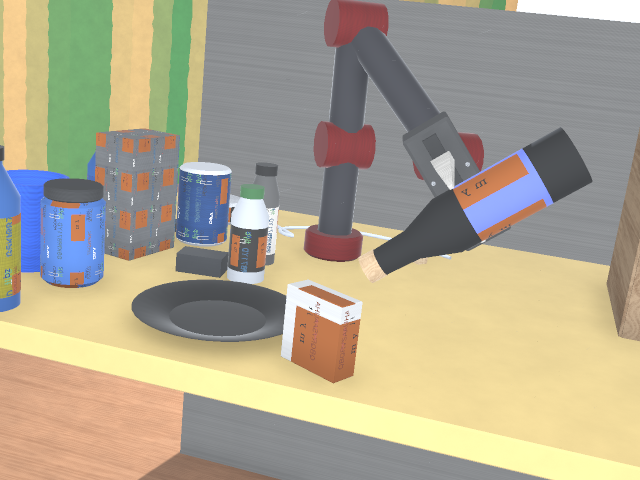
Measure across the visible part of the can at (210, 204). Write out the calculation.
Physical size ≈ 7.0 cm
Endpoints: (178, 203), (228, 205)
Apparent size = √((228 − 178)² + (205 − 203)²) = 50 px
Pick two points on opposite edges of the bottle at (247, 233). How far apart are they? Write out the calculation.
Physical size ≈ 4.7 cm
Endpoints: (230, 232), (267, 235)
Apparent size = √((267 − 230)² + (235 − 232)²) = 37 px
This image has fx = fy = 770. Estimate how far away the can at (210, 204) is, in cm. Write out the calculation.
Depth = focal length × physical size ÷ apparent size = 770 × 7.0 ÷ 50 = 107.8 cm
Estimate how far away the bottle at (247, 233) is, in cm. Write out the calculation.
Depth = focal length × physical size ÷ apparent size = 770 × 4.7 ÷ 37 = 97.8 cm
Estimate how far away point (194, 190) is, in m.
1.072
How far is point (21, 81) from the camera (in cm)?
388.6
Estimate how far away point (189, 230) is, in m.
1.088
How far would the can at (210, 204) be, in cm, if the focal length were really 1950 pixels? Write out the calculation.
Depth = focal length × physical size ÷ apparent size = 1950 × 7.0 ÷ 50 = 273.0 cm
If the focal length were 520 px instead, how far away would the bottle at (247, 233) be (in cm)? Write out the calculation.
Depth = focal length × physical size ÷ apparent size = 520 × 4.7 ÷ 37 = 66.1 cm
